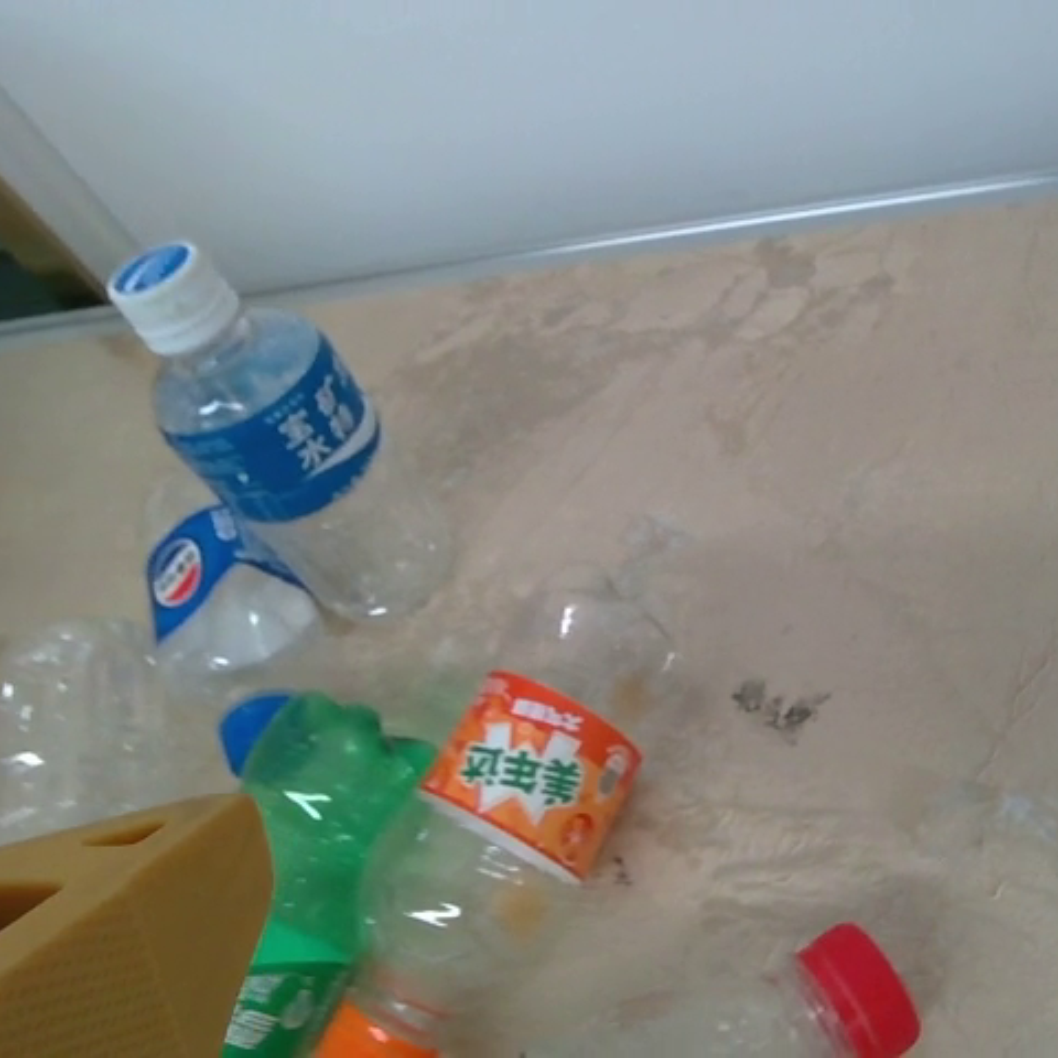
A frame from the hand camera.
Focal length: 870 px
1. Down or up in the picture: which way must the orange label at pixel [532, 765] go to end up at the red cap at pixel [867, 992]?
down
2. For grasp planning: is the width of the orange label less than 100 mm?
yes
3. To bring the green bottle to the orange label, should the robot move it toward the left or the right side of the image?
right
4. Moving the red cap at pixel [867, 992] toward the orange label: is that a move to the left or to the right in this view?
left
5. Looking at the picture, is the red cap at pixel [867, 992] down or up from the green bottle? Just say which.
down
